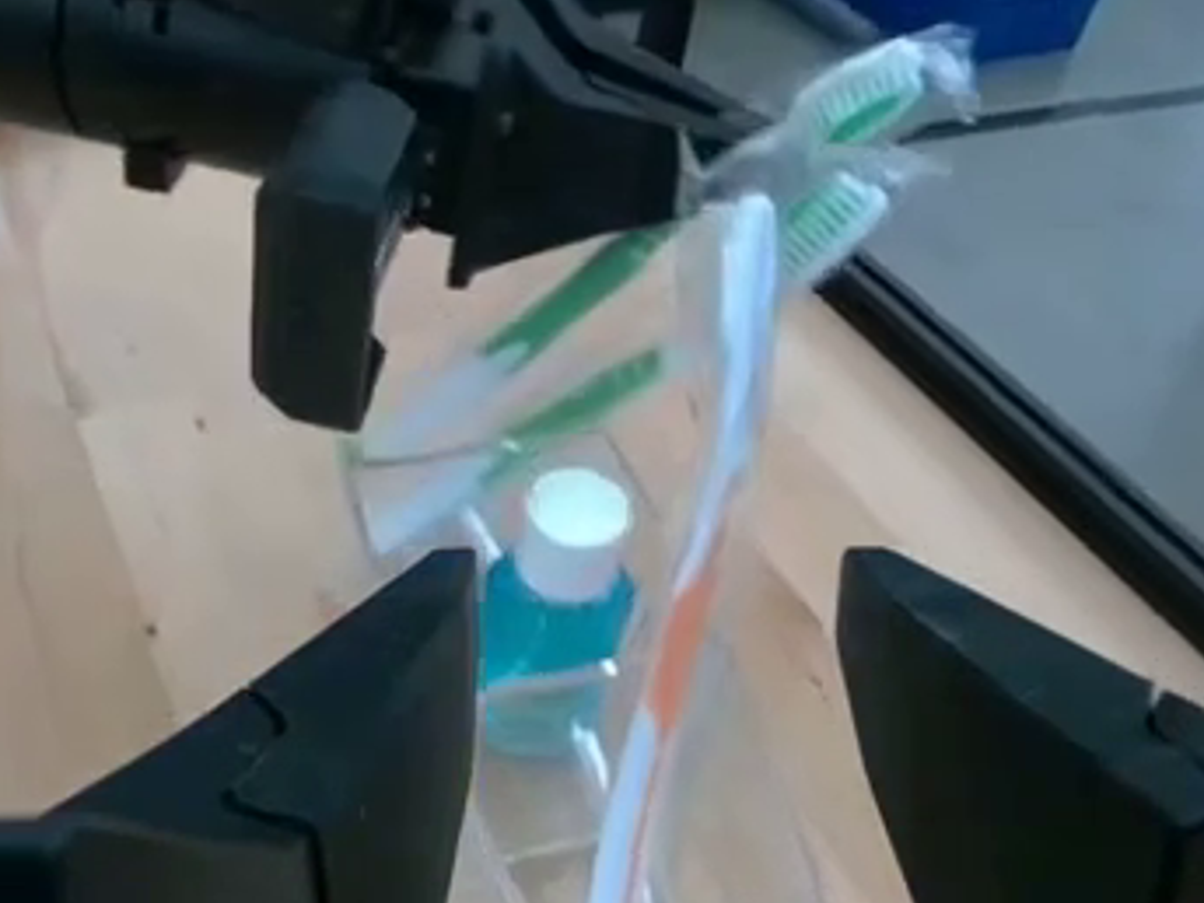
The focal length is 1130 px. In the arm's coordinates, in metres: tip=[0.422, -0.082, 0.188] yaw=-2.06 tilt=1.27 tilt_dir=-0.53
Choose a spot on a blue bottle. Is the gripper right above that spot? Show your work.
Blue bottle: pixel (551, 575)
Spot straight below the gripper: below the image
Error right in the image ≈ 0.000 m
Error up in the image ≈ 0.098 m
Image right, in the arm's axes = (cos(yaw), sin(yaw)) = (cos(-2.06), sin(-2.06)) = (-0.470, -0.883)
Image up, in the arm's axes = (-sin(yaw), cos(yaw)) = (0.883, -0.470)
Move = error right * image right + error up * image up = 0.000 * (-0.470, -0.883) + 0.098 * (0.883, -0.470) = (0.087, -0.046) m
Goal = tip + move = (0.422, -0.082) + (0.087, -0.046) = (0.509, -0.128) m
Length of the move = sqrt(0.087^2 + (-0.046)^2) = 0.098 m
Lined up (within 0.02 m)? 0.098 >= 0.02, so no
